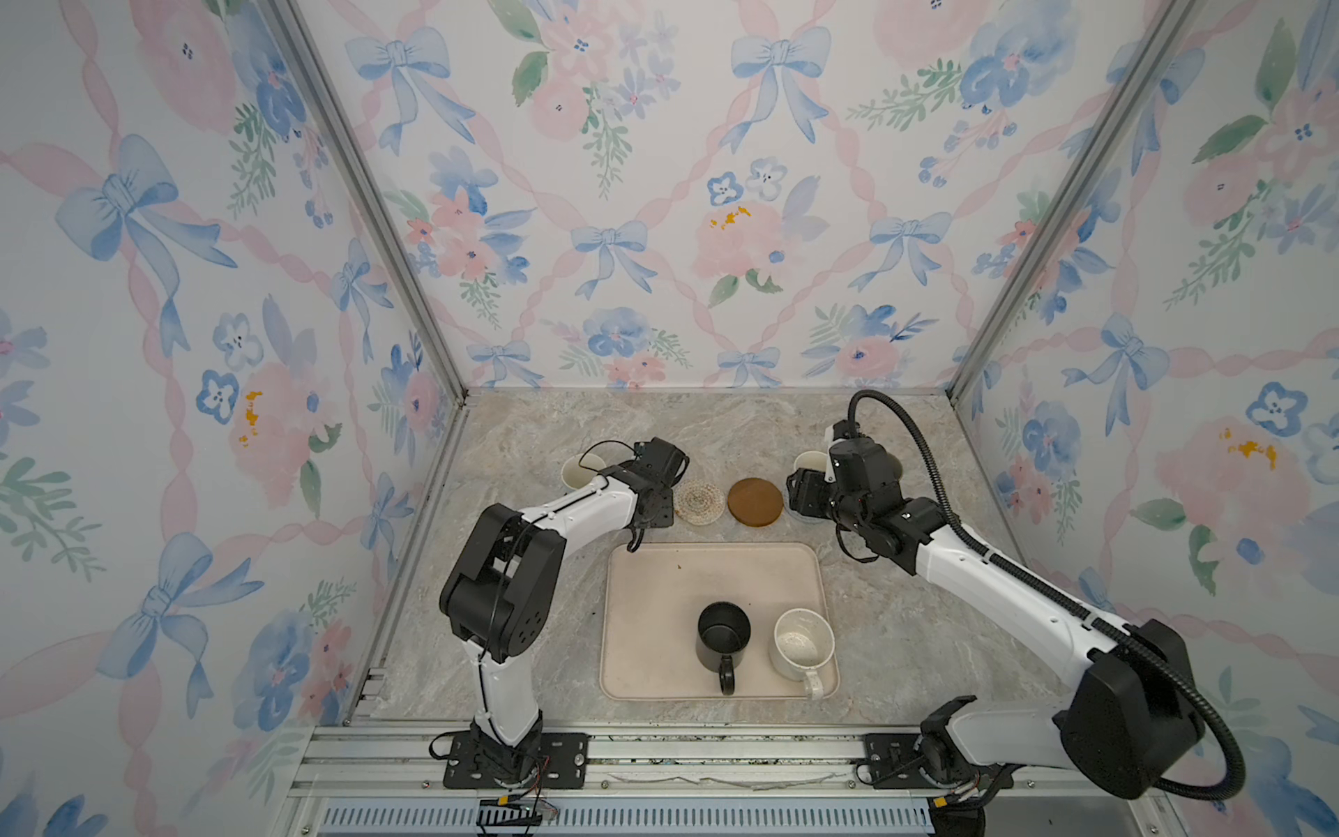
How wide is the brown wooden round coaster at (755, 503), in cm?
11.0
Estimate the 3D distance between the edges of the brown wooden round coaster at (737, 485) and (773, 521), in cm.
10.0
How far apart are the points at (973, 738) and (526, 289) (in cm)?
103.2
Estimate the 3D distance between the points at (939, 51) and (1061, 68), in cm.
18.7
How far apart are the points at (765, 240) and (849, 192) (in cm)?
16.2
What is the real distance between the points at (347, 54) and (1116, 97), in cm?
113.7
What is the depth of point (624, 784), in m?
0.741
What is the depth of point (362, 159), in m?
0.851
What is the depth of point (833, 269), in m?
1.032
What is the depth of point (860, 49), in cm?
76.3
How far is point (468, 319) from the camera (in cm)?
110.5
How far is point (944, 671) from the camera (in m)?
0.840
